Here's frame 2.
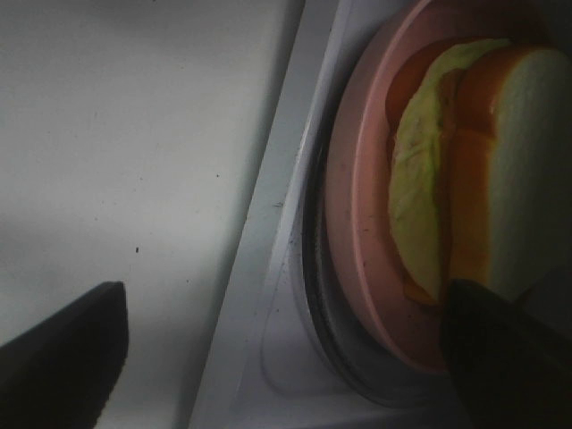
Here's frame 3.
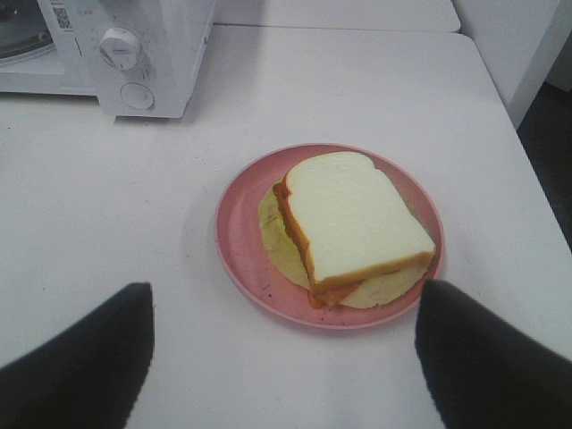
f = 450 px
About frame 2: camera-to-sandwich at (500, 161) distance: 21.6 centimeters
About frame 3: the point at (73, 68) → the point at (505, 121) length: 50.5 centimeters
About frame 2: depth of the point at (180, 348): 23.9 centimeters
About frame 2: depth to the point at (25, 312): 19.3 centimeters
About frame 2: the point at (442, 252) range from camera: 23.7 centimeters
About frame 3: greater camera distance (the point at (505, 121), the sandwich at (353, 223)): The point at (505, 121)
